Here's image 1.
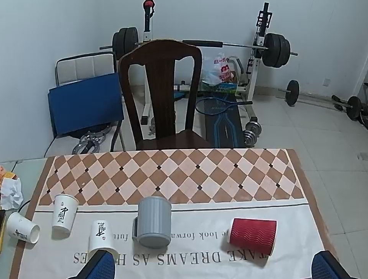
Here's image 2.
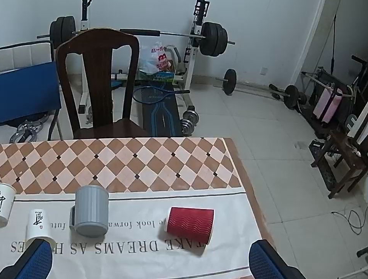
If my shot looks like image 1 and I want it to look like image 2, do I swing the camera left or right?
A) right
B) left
A) right
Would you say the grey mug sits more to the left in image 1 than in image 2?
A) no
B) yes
A) no
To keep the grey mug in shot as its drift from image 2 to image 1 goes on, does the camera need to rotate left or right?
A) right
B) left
A) right
